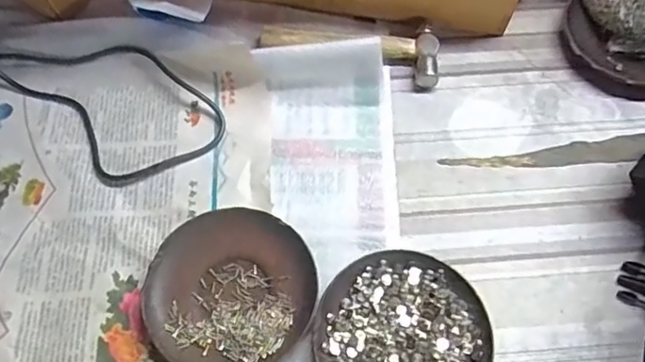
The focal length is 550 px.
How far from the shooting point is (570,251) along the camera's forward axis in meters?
0.41

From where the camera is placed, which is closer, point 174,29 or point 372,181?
point 372,181

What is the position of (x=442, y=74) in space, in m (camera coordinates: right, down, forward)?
(0.105, -0.094, 0.484)

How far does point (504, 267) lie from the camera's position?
16.02 inches

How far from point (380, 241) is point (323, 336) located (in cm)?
8.2

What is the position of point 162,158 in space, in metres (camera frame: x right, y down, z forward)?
(-0.129, -0.018, 0.445)

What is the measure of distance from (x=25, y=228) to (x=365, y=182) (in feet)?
0.85

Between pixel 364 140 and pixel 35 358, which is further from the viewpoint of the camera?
pixel 364 140

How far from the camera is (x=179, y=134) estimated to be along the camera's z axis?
454mm

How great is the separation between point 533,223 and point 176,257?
26.7cm

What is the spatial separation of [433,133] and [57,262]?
30.6 cm

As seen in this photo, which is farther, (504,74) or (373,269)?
(504,74)

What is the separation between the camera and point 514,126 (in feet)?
1.51

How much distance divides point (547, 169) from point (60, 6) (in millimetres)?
434

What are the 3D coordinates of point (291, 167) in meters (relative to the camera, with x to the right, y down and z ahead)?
(-0.024, -0.011, 0.441)

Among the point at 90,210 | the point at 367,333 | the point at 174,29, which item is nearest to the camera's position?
the point at 367,333

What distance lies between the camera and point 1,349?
0.37 meters

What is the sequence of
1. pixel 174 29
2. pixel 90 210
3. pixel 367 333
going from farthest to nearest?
pixel 174 29, pixel 90 210, pixel 367 333

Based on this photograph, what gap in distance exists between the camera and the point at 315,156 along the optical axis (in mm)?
446

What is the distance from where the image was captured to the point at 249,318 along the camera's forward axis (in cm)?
37.9

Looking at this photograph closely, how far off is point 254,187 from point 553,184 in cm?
23.4

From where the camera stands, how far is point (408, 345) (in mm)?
364

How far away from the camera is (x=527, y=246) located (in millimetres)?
413
